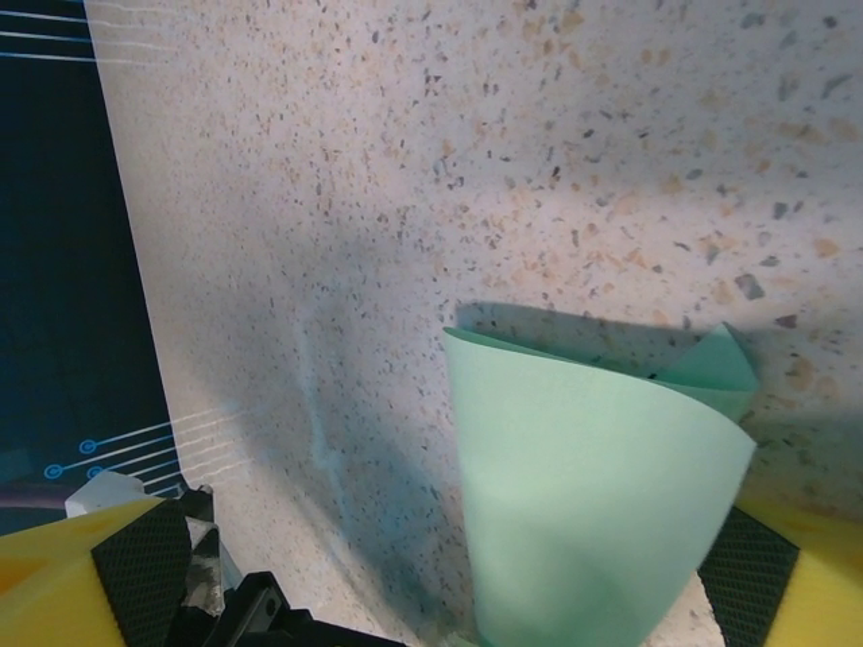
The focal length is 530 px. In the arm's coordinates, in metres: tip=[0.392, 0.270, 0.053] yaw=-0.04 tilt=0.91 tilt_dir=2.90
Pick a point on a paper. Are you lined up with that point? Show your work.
Paper: pixel (600, 475)
Spot straight below the gripper: (561, 462)
Error right in the picture ≈ 0.009 m
Error up in the picture ≈ 0.000 m
Picture right, in the arm's axes = (cos(yaw), sin(yaw)) = (cos(-0.04), sin(-0.04)) = (0.999, -0.040)
Picture up, in the arm's axes = (-sin(yaw), cos(yaw)) = (0.040, 0.999)
Move = error right · picture right + error up · picture up = 0.009 · (0.999, -0.040) + 0.000 · (0.040, 0.999) = (0.009, 0.000) m
Target = tip + move = (0.392, 0.270) + (0.009, 0.000) = (0.401, 0.270) m
Distance to move = √(0.009² + 0.000²) = 0.009 m
Lined up (within 0.02 m)? 0.009 < 0.02, so yes
